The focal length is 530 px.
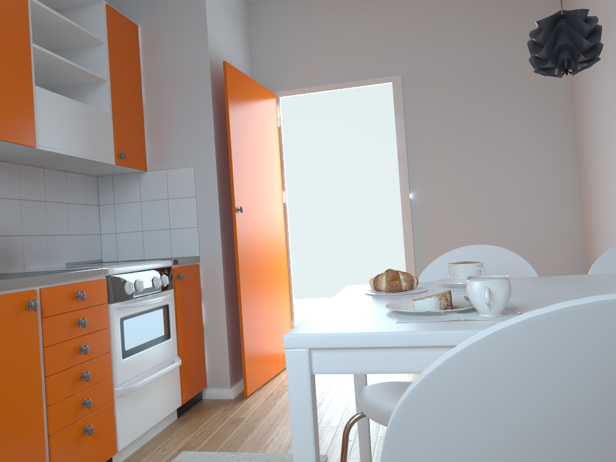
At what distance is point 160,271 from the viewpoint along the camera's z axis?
9.01 feet

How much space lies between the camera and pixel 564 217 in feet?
11.9

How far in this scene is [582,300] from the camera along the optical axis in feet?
1.48

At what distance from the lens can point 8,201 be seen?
8.75 ft

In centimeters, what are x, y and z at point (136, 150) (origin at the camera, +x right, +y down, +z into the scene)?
(-94, -45, 323)

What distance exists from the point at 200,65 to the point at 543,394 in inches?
122

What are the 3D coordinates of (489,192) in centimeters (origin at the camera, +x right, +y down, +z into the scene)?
(139, -23, 373)

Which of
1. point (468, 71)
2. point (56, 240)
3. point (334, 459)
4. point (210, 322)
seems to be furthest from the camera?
point (468, 71)

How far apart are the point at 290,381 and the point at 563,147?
3382 millimetres

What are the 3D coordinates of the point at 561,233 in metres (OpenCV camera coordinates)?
(1.83, 0.05, 3.62)

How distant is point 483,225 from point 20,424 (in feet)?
10.1

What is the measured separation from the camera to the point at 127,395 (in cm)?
238

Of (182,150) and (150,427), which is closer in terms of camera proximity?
(150,427)

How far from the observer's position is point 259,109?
369 centimetres

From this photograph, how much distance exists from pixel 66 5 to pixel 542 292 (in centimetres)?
292

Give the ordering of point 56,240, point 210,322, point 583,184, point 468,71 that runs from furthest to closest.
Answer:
1. point 468,71
2. point 583,184
3. point 210,322
4. point 56,240

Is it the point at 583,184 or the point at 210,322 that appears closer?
the point at 210,322

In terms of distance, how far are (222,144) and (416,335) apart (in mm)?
2676

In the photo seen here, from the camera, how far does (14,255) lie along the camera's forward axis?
268cm

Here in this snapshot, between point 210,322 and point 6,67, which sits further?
point 210,322

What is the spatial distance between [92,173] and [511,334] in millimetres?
3176

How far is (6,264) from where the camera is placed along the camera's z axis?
8.63 ft

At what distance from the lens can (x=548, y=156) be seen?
12.0 feet
